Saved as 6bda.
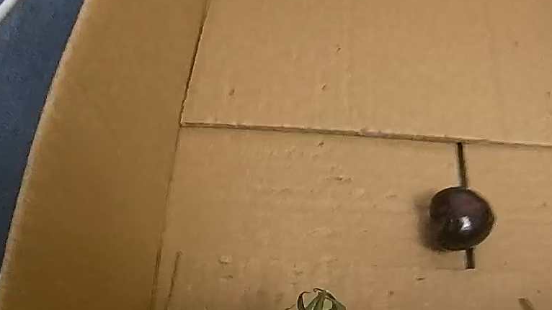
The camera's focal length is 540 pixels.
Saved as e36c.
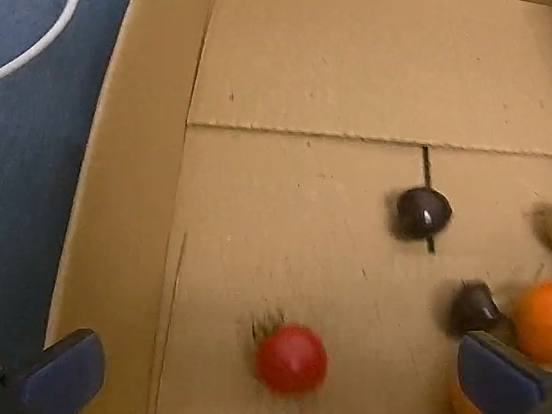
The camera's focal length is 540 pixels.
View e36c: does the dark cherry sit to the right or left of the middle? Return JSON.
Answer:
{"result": "right"}
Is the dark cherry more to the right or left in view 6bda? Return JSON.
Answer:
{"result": "right"}
